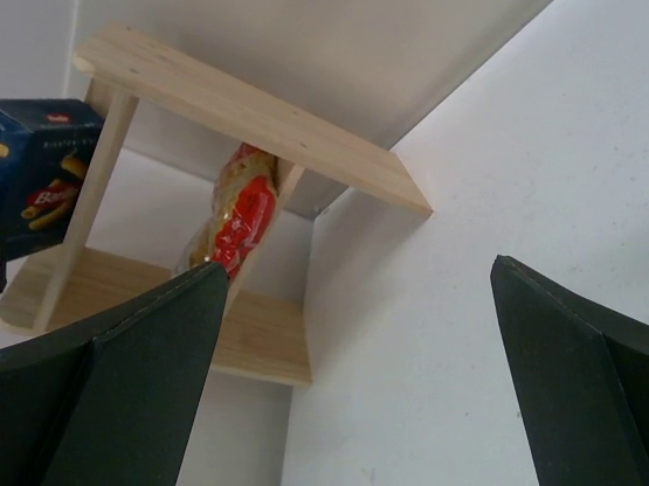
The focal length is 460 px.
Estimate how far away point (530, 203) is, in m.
0.512
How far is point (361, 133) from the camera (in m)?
0.862
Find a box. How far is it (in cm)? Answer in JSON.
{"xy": [48, 138], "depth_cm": 51.9}
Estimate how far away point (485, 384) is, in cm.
48.0
